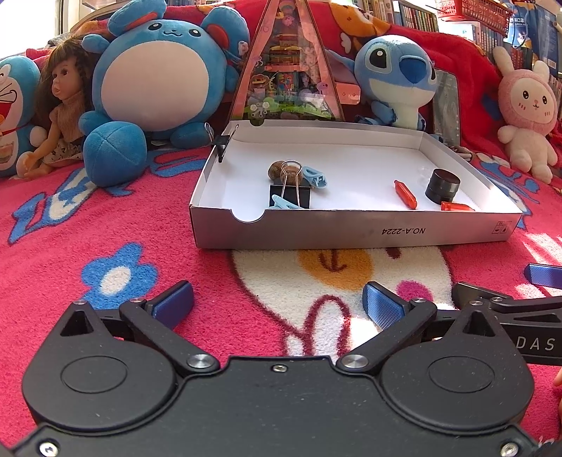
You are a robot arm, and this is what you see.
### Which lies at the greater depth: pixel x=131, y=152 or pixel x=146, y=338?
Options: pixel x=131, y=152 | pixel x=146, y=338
pixel x=131, y=152

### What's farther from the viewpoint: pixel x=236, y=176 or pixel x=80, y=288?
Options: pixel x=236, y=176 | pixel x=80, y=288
pixel x=236, y=176

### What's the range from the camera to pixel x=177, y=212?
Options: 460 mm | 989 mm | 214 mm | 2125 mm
214 mm

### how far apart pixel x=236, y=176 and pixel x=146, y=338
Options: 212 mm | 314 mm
212 mm

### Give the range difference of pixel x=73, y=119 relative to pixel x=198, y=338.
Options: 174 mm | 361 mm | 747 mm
174 mm

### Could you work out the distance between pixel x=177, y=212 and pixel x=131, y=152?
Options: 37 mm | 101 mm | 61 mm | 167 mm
101 mm

